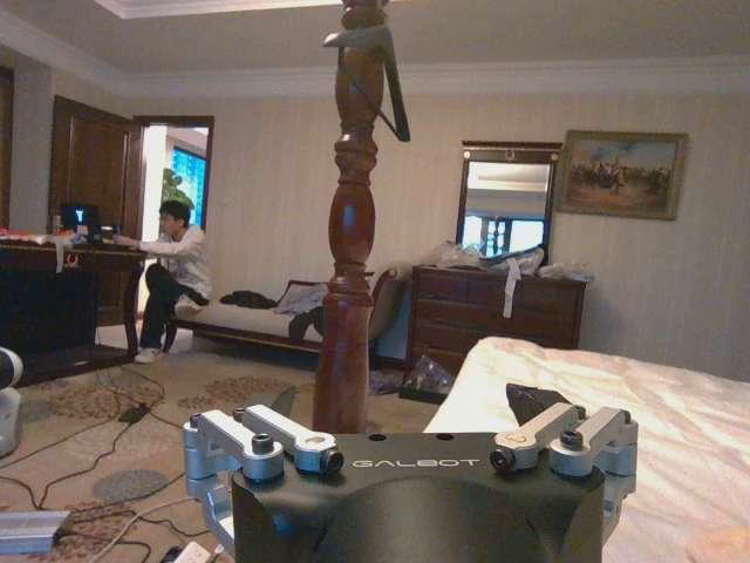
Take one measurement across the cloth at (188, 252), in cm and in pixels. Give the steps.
True size: about 39.2 cm
Endpoints: (171, 273), (204, 235)
Size in pixels = sqrt((204 - 171)^2 + (273 - 235)^2) = 50 px
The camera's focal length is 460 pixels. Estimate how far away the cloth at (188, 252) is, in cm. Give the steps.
Distance from the camera = focal length * true size / size in pixels = 460 * 39.2 / 50 = 360.6 cm
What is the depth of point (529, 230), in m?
3.605
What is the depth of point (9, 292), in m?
2.768
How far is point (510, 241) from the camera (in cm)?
364.6
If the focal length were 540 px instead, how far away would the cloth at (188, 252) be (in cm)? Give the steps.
Distance from the camera = focal length * true size / size in pixels = 540 * 39.2 / 50 = 423.4 cm
